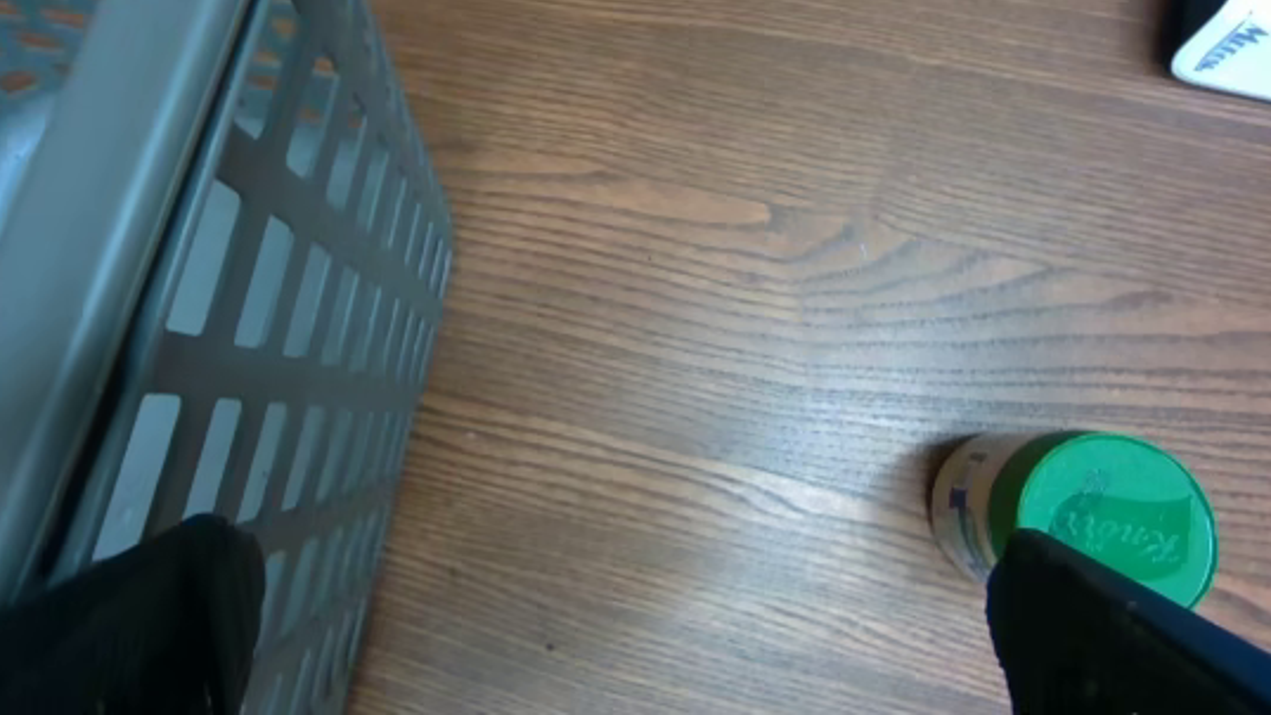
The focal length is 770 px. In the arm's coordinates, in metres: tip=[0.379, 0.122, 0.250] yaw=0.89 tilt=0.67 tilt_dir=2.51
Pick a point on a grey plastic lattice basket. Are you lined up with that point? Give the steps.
Grey plastic lattice basket: at (152, 218)
Where the gripper would land if it went straight down: (631, 487)
Gap right in the image ≈ -0.050 m
Gap up in the image ≈ 0.038 m
Image right, in the arm's axes = (cos(yaw), sin(yaw)) = (cos(0.89), sin(0.89)) = (0.629, 0.777)
Image up, in the arm's axes = (-sin(yaw), cos(yaw)) = (-0.777, 0.629)
Move = gap right × image right + gap up × image up = -0.050 × (0.629, 0.777) + 0.038 × (-0.777, 0.629) = (-0.061, -0.015) m
New position = tip + move = (0.379, 0.122) + (-0.061, -0.015) = (0.318, 0.107) m
Length of the move = √((-0.061)² + (-0.015)²) = 0.063 m
Lined up (within 0.02 m)? 0.063 ≥ 0.02, so no
